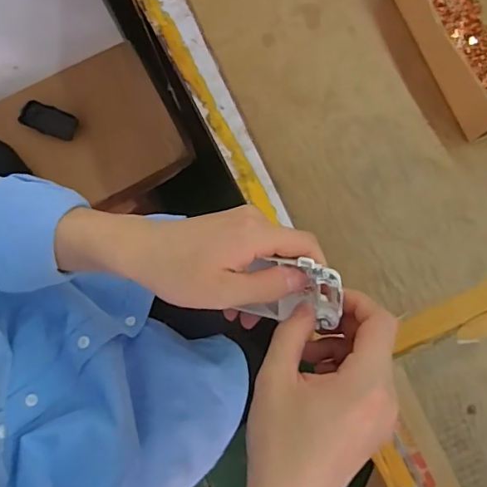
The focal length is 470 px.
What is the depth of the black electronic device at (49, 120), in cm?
90.6
